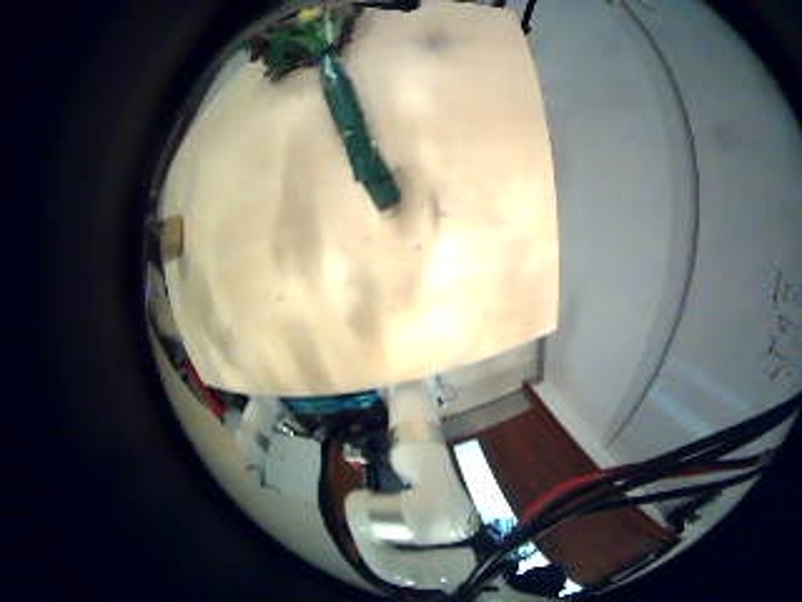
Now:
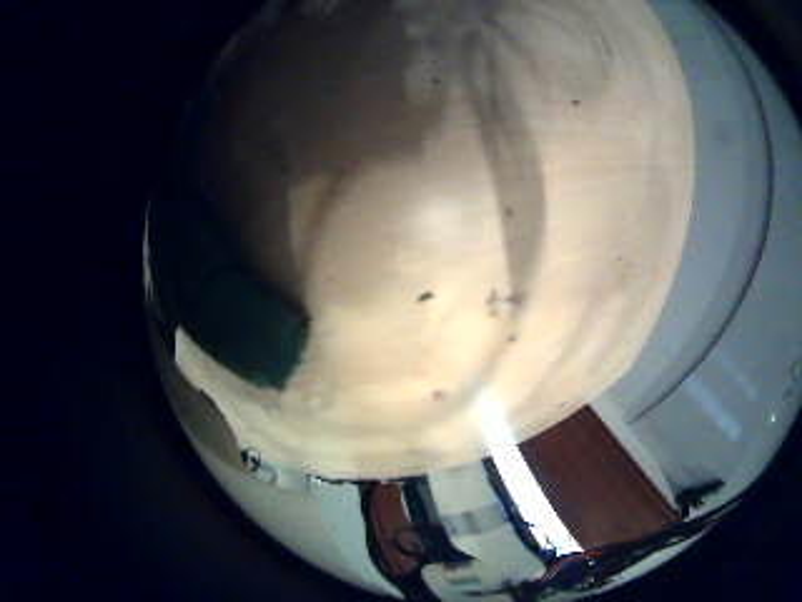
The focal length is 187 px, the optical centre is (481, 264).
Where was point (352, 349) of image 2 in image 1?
[404, 218]
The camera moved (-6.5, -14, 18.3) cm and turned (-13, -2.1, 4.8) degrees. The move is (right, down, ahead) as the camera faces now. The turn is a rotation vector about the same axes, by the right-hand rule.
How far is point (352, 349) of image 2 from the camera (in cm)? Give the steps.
Same point in image 1: (404, 218)
Lens distortion: too large to triangulate
Estimated depth: about 5.1 cm
